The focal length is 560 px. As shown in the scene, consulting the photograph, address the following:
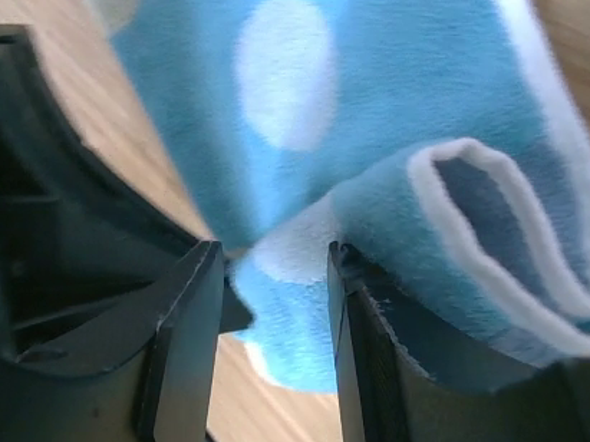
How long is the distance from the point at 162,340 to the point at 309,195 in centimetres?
9.1

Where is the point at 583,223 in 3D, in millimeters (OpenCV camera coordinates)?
(61, 0, 119)

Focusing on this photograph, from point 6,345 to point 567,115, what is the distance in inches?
6.14

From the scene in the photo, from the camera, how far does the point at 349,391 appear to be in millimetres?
112

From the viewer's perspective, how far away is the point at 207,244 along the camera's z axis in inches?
5.68

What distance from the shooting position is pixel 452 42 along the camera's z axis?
0.414ft

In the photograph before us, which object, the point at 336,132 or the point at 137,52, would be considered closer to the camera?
the point at 336,132

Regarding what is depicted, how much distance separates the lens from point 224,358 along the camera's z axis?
0.891ft

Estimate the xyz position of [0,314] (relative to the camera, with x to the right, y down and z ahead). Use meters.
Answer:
(-0.082, 0.026, 0.155)

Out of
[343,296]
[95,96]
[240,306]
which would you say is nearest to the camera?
[343,296]

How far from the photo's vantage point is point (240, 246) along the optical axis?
0.672 feet

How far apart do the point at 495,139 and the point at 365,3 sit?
0.05 metres

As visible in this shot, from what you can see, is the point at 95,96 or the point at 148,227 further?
the point at 95,96

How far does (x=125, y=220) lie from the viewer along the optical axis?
0.548ft

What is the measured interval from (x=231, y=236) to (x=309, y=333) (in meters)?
0.05

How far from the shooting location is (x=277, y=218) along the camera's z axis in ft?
0.60

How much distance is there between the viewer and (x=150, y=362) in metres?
0.08

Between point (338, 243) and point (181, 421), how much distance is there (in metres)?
0.07

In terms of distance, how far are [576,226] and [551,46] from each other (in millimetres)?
40

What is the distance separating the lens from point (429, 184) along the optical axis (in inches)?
4.77

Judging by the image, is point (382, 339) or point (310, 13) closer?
point (382, 339)

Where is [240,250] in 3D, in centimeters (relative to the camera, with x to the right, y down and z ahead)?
(-2.0, 1.1, 20.5)

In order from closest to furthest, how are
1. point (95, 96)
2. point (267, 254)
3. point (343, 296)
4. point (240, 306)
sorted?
point (343, 296) < point (267, 254) < point (240, 306) < point (95, 96)
